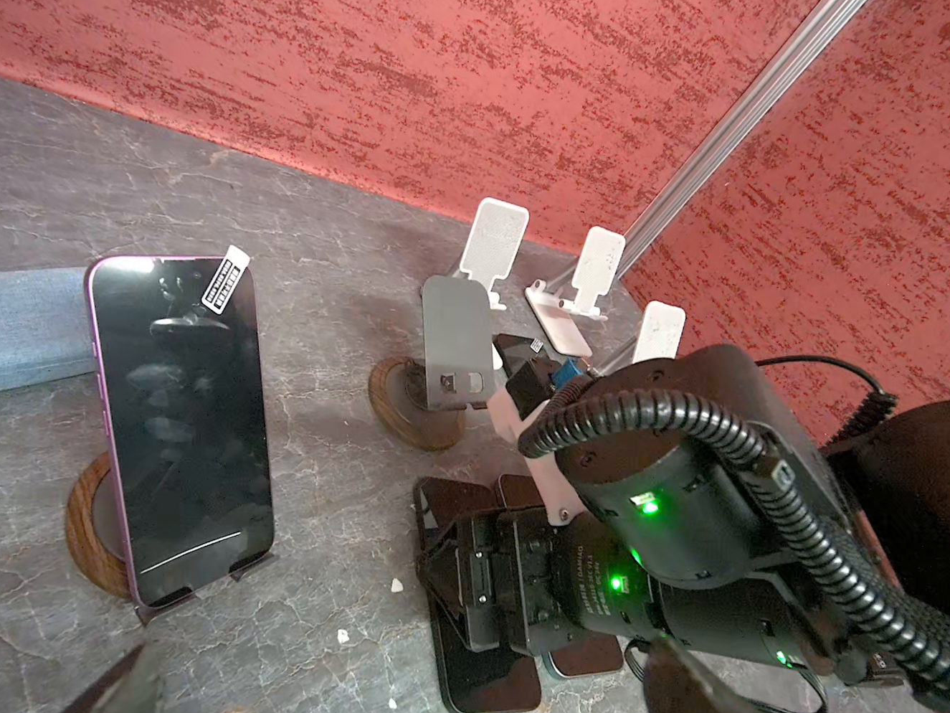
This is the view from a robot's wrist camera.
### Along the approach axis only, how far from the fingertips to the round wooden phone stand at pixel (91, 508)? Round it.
~6 inches

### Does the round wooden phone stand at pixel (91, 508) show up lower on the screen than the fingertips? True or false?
false

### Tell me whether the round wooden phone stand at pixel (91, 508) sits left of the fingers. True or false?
true

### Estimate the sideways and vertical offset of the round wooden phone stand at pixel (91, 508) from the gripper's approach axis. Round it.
left 6 inches and down 3 inches

